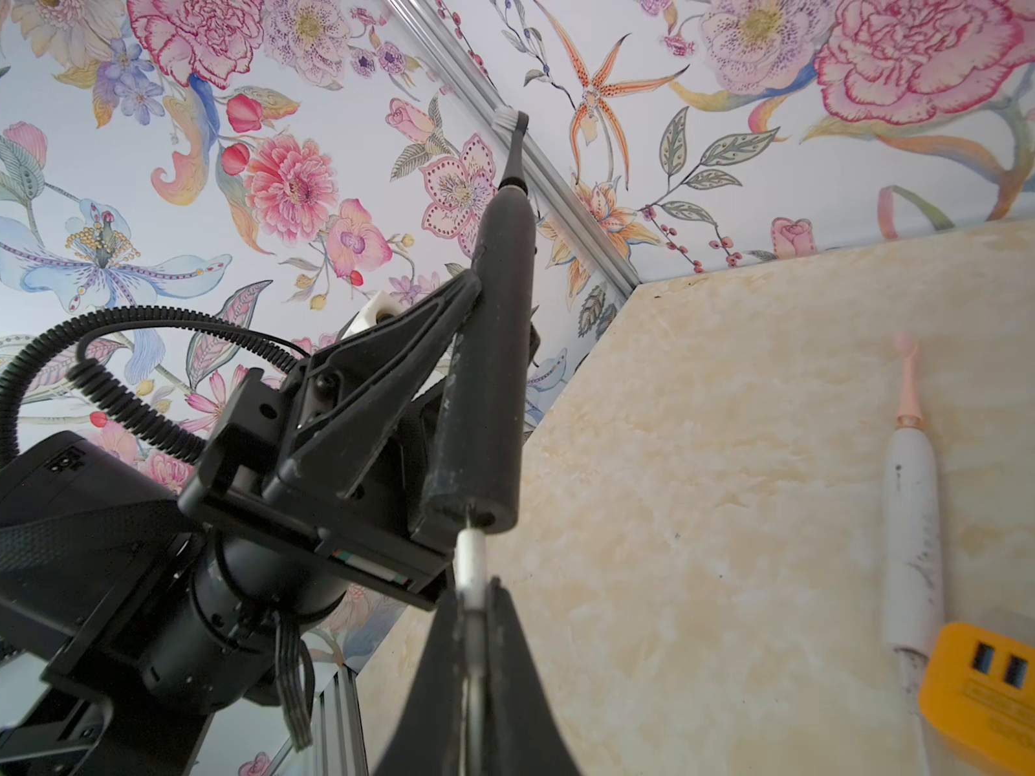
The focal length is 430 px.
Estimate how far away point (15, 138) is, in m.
0.490
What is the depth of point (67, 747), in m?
0.147
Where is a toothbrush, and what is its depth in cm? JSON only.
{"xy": [912, 621], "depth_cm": 22.6}
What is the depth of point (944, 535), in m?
0.251
